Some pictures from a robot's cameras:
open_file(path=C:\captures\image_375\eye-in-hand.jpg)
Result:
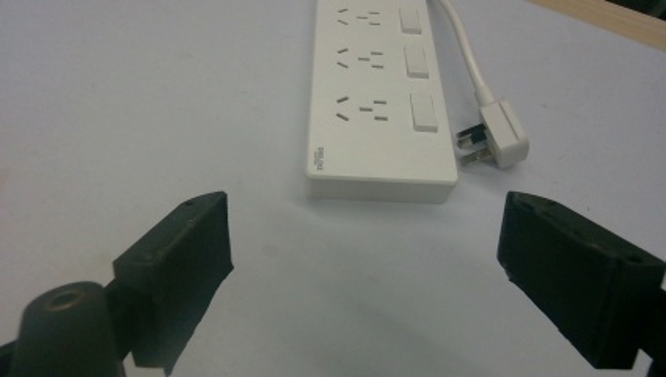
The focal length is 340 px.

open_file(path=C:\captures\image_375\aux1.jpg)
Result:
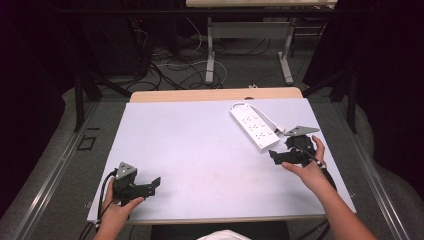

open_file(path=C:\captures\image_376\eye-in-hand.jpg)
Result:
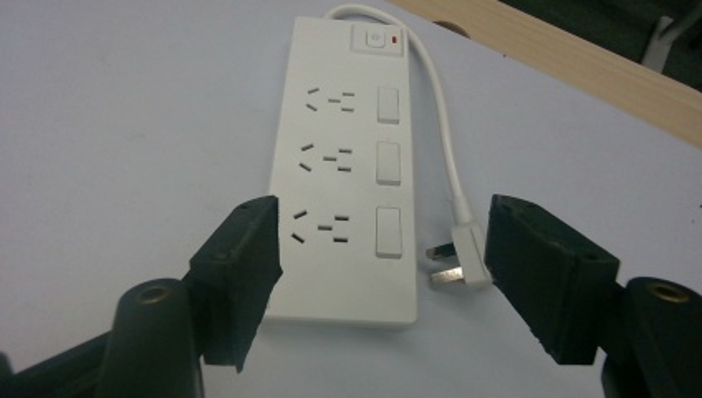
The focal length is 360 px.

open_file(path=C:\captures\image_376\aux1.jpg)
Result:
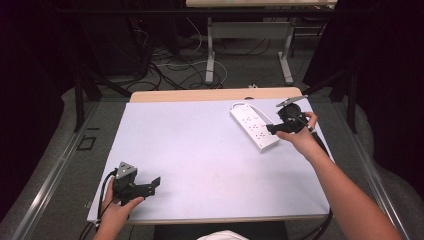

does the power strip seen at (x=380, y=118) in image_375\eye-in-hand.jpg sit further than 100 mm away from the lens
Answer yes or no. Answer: yes
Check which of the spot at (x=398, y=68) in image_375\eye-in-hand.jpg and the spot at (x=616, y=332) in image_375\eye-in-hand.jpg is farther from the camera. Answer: spot at (x=398, y=68) in image_375\eye-in-hand.jpg
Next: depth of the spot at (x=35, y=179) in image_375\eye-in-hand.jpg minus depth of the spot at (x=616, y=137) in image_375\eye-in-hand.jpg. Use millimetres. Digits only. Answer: -46
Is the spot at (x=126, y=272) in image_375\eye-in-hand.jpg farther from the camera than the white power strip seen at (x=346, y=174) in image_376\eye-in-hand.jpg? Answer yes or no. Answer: no
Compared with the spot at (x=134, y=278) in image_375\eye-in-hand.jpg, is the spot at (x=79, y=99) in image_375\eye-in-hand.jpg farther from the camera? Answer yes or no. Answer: yes
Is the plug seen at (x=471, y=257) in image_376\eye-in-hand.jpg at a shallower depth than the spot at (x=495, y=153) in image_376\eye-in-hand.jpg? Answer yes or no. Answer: yes
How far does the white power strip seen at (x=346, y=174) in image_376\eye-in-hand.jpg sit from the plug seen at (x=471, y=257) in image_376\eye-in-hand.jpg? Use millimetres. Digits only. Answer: 83
